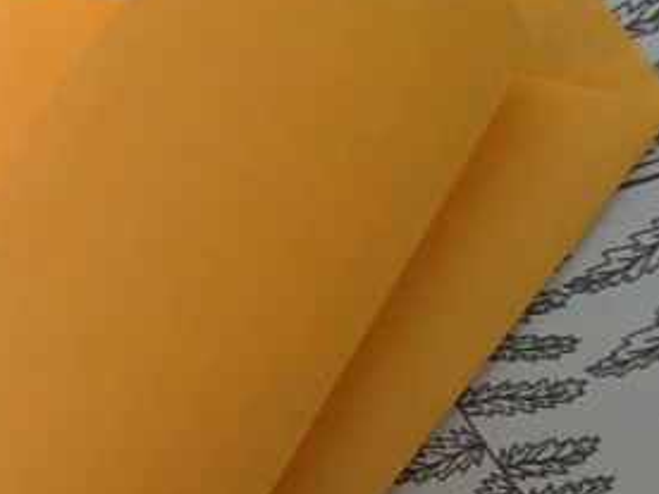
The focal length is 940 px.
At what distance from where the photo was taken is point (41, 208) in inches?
3.30

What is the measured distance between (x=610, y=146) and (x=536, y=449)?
0.03m

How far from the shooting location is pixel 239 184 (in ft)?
0.26

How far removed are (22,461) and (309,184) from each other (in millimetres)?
37

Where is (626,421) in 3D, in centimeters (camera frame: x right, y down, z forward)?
(2.7, 1.6, 8.7)

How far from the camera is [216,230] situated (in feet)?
0.27

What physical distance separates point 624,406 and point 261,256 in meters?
0.04

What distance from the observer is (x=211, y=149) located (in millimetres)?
81

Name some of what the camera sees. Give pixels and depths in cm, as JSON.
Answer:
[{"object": "paper", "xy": [194, 270], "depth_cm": 8.1}]

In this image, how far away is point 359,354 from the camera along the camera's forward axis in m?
0.09

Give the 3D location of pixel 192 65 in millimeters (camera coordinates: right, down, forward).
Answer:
(-12, -15, 81)

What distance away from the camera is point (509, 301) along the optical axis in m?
0.09

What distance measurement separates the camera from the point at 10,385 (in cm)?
8.5

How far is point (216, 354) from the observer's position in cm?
8.2
